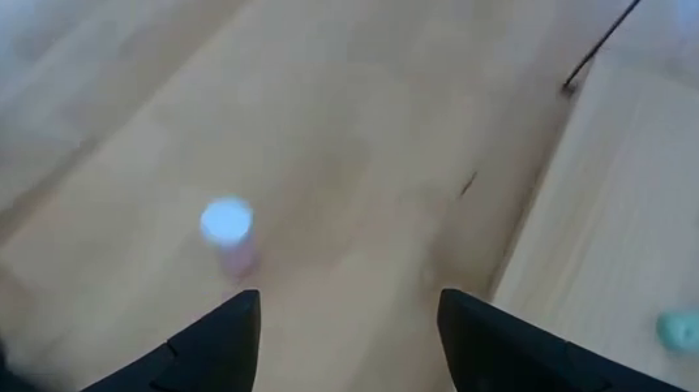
Question: How wide must the gripper open to fit around the white cap?
1) 1.1 in
2) 6.4 in
3) 3.5 in
4) 1.9 in
Answer: 1

Question: Tell me how far into the scene the white cap sits, measured from the camera.
1) 9.0 in
2) 1.5 in
3) 2.8 in
4) 5.0 in
Answer: 1

